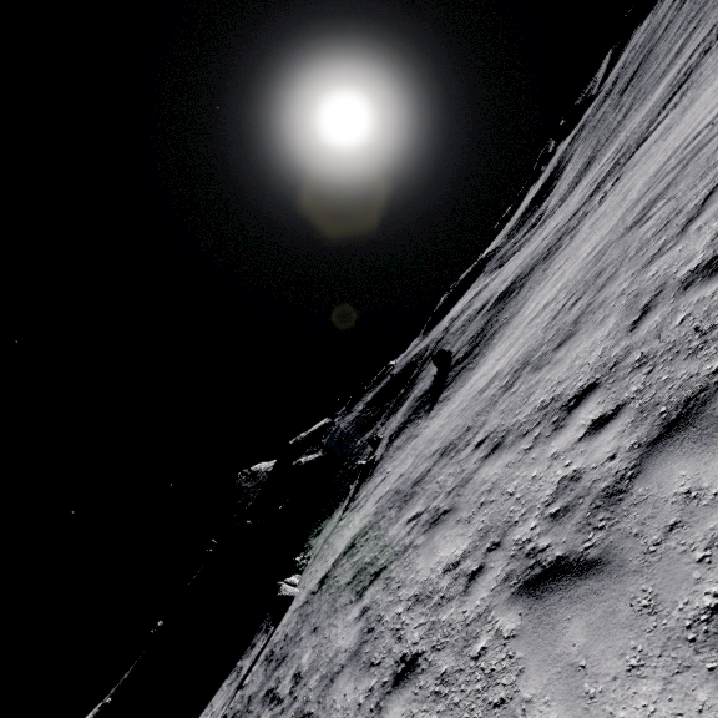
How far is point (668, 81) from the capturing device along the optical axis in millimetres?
26381

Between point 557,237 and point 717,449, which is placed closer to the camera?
point 717,449

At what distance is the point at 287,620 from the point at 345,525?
5108mm

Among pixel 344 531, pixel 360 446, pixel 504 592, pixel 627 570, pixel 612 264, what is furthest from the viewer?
pixel 360 446

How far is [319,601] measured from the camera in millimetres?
12634

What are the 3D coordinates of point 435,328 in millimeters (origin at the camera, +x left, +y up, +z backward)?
(-11488, 4499, -60555)

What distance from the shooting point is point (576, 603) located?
3.04 meters

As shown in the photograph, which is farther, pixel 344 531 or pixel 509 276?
pixel 509 276

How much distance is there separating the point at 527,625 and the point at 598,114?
68.5 m

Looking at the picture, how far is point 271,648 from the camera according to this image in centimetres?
1559

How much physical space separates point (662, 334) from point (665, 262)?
7.35ft

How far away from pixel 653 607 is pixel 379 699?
371cm

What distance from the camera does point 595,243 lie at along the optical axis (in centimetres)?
1377

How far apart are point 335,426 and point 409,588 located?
5629 cm

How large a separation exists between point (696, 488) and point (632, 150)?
25.5 meters

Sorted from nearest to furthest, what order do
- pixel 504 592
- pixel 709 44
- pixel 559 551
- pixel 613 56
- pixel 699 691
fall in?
pixel 699 691
pixel 559 551
pixel 504 592
pixel 709 44
pixel 613 56

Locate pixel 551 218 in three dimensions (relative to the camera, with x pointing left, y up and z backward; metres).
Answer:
(-17.91, 13.00, -38.22)

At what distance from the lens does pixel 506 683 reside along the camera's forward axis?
3.10 metres

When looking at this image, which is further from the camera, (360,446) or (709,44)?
(360,446)

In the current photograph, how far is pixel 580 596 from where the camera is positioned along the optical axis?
10.1ft

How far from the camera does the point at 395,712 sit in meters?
4.19

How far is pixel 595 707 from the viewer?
236 cm

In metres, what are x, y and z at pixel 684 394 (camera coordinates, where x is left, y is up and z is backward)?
(-2.89, -0.32, -3.65)
